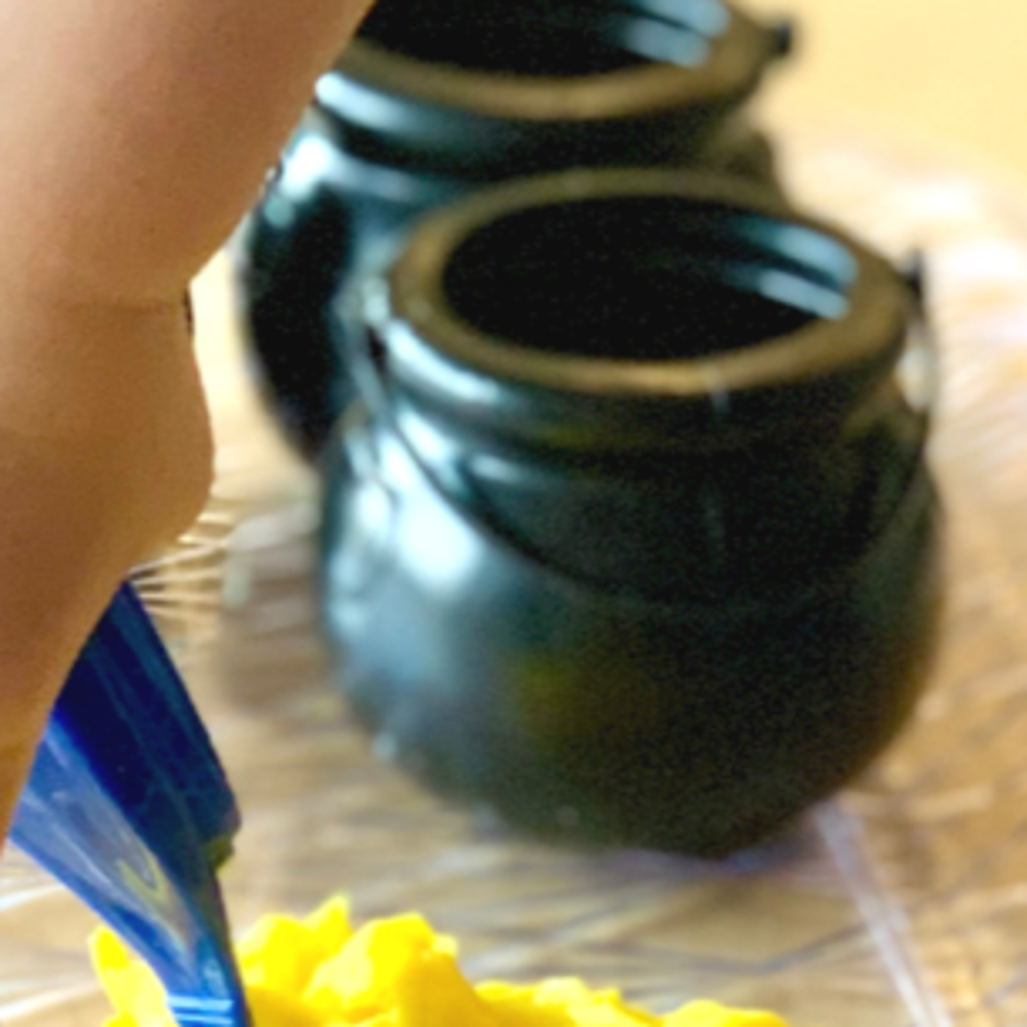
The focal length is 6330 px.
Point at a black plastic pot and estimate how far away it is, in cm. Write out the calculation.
Location: (632, 511)
Endpoints: (632, 840), (642, 169)
Size in pixels = √((642 - 632)² + (840 - 169)²) = 671 px
Real size ≈ 7.7 cm
Distance = focal length · real size / size in pixels = 6330 · 7.7 / 671 = 72.6 cm
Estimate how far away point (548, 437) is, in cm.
71.3
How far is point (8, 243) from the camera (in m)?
0.55
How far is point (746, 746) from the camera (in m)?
0.72
